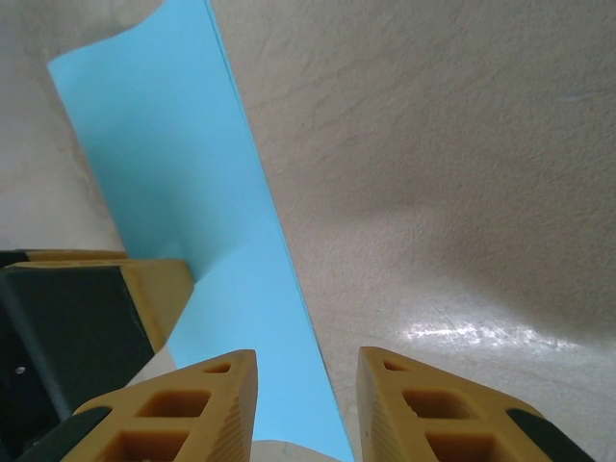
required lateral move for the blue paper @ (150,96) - Left
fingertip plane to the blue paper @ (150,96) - 3.9 inches
